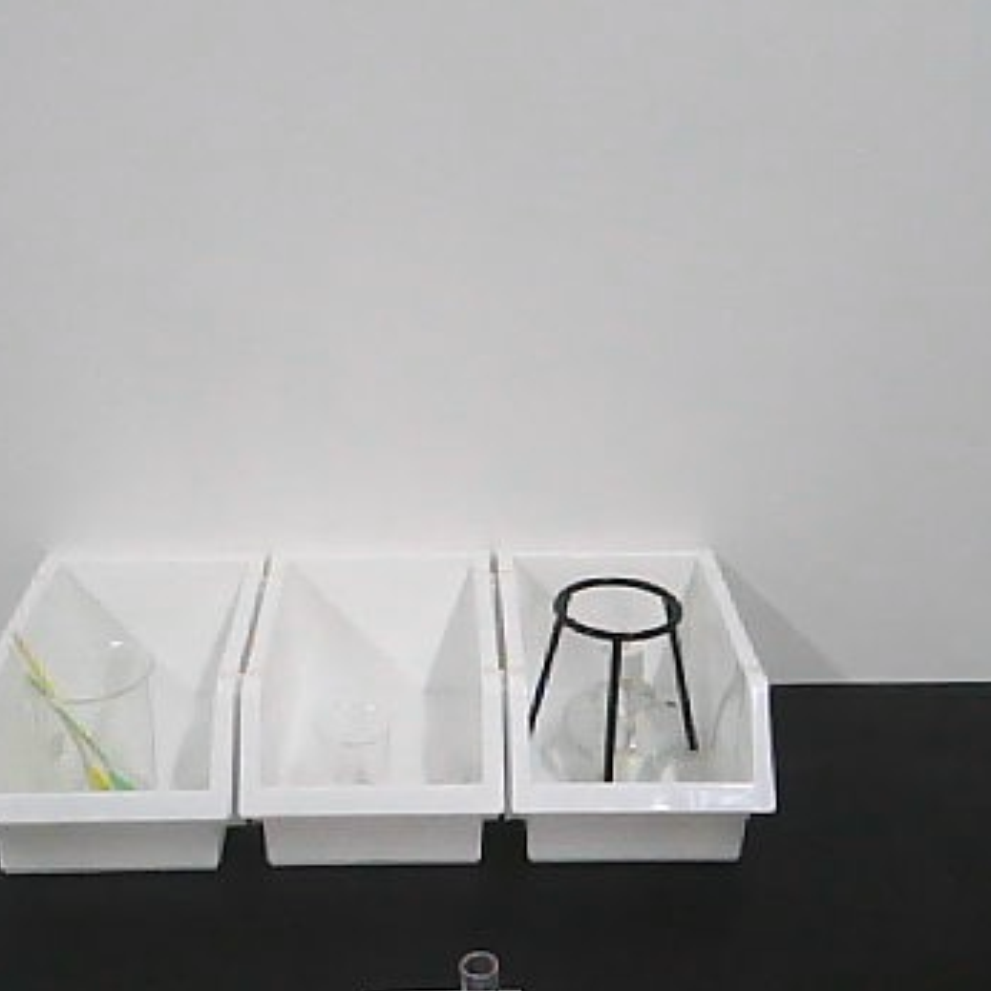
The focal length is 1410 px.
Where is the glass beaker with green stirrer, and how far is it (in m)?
(104, 694), 1.004 m
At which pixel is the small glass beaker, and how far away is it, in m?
(350, 737), 0.957 m
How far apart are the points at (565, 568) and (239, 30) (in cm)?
41.1
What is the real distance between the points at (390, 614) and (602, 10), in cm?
42.3
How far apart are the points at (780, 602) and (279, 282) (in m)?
0.420
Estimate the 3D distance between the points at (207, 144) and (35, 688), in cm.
35.7
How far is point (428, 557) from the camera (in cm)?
99.8
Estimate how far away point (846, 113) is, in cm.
89.1
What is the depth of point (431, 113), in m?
0.880
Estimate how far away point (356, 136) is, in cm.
88.1
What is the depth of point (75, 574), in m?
0.986
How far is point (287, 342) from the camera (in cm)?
93.6
